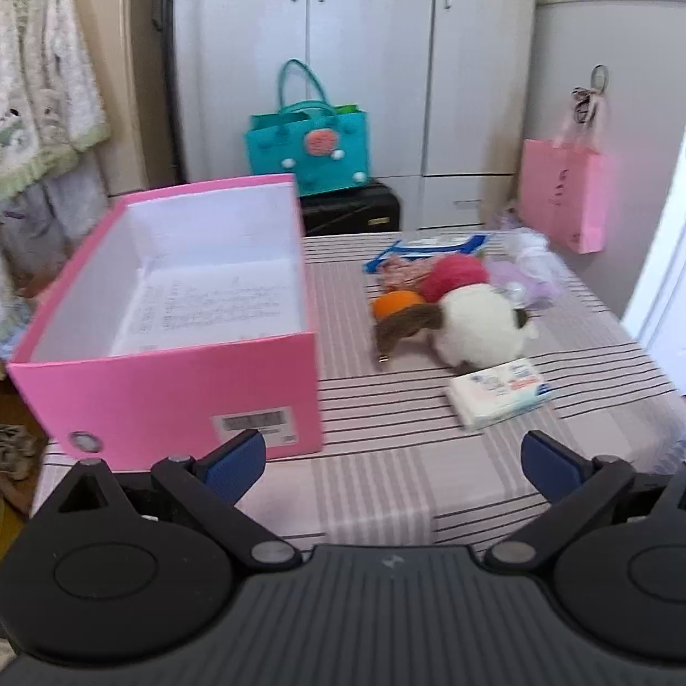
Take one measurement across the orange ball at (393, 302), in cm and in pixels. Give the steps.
Real size ≈ 4.5 cm
Endpoints: (372, 311), (417, 293)
Apparent size = √((417 − 372)² + (311 − 293)²) = 48 px
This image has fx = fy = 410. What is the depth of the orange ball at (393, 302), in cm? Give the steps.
Depth = focal length × real size ÷ apparent size = 410 × 4.5 ÷ 48 = 38.4 cm
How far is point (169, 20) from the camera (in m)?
0.711
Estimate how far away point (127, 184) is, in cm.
100.7
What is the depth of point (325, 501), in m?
0.249
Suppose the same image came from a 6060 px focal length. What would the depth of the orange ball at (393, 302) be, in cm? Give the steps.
Depth = focal length × real size ÷ apparent size = 6060 × 4.5 ÷ 48 = 568.1 cm
